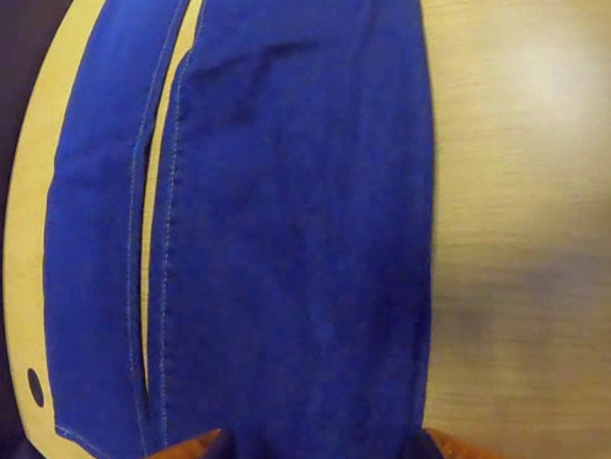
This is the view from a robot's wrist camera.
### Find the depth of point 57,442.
32.5 centimetres

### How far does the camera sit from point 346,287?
14.1 centimetres

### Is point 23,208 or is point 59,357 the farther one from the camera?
point 23,208

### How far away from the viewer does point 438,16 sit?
13.7 centimetres

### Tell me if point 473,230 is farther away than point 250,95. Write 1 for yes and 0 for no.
0

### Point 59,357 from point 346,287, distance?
29.7 centimetres

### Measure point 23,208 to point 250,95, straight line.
39.1 centimetres

